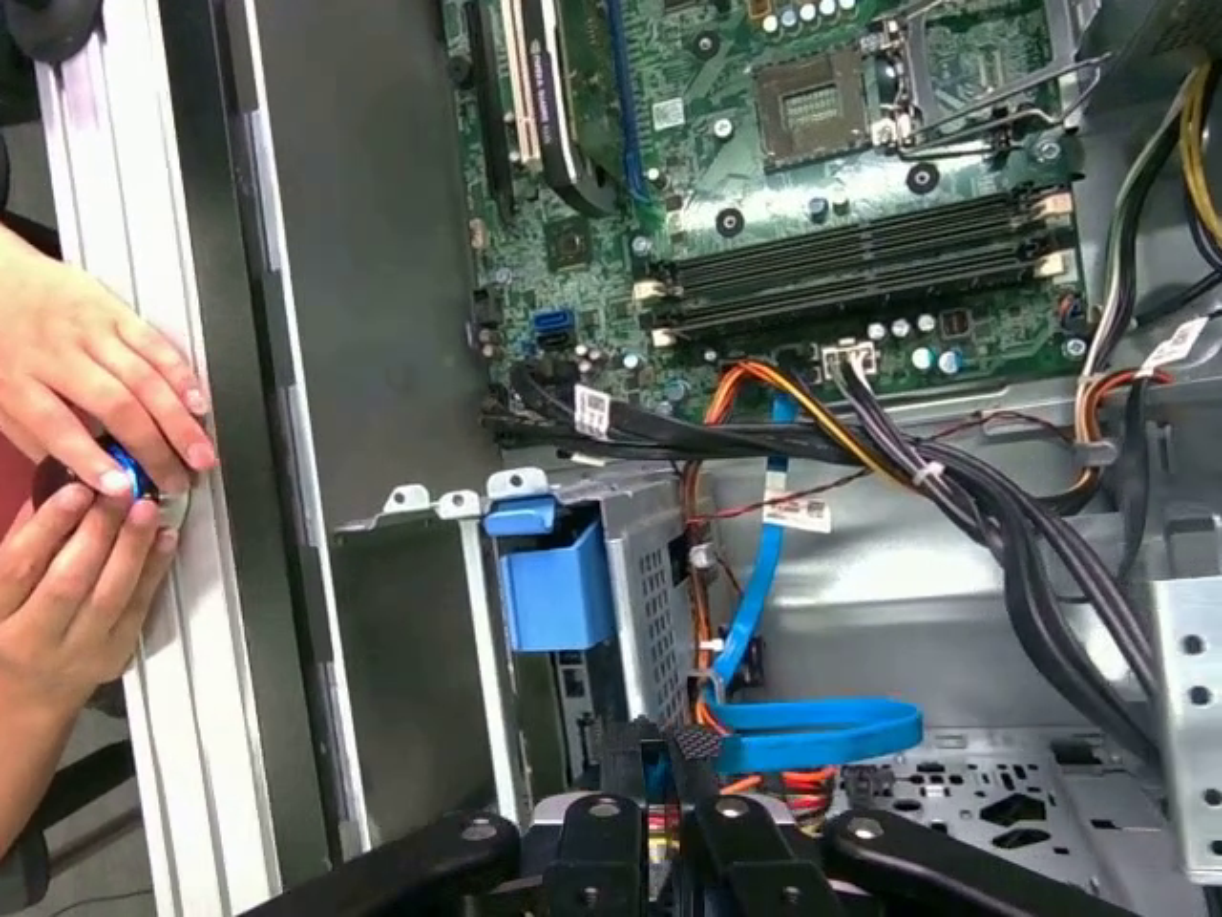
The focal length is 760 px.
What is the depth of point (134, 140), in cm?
44.5
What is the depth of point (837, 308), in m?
0.285
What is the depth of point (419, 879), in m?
0.092
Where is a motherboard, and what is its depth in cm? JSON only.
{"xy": [715, 182], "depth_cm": 31.5}
